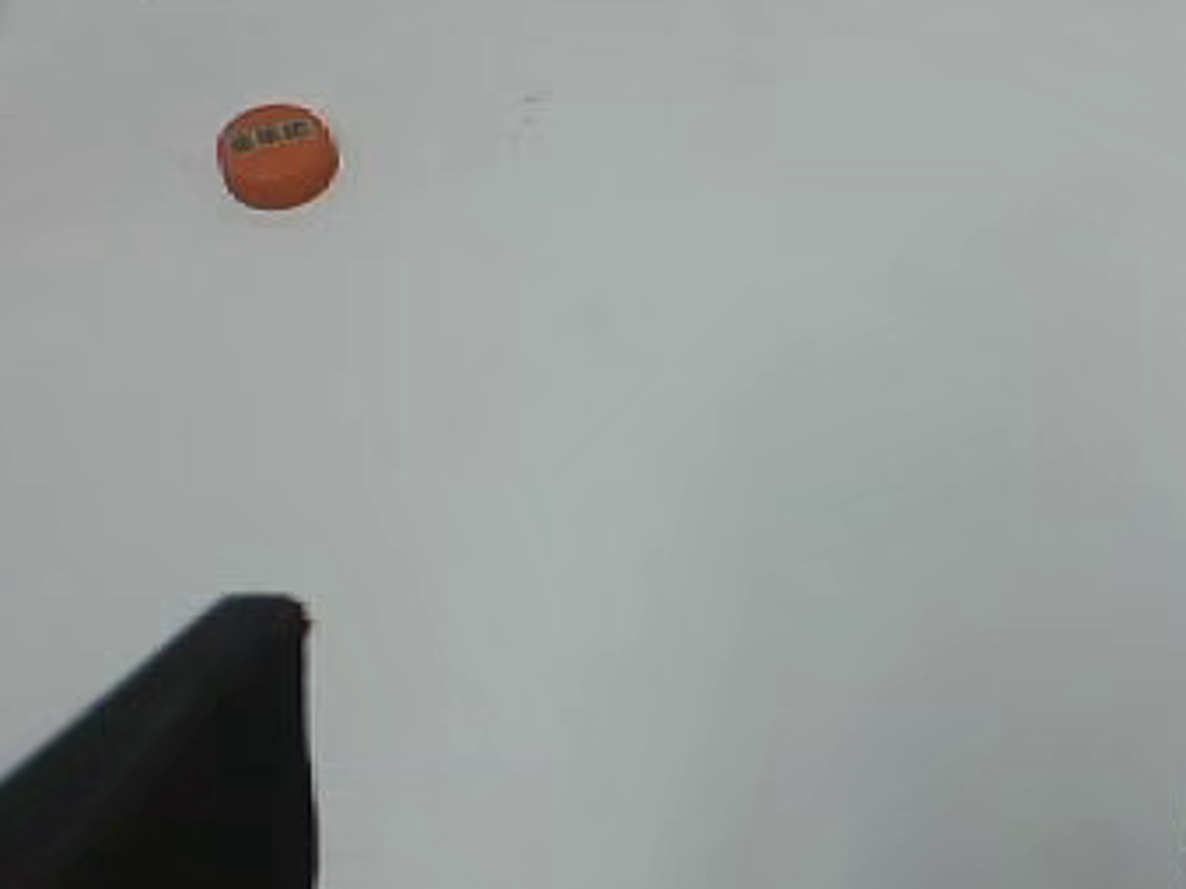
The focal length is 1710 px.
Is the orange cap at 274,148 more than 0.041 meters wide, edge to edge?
nope
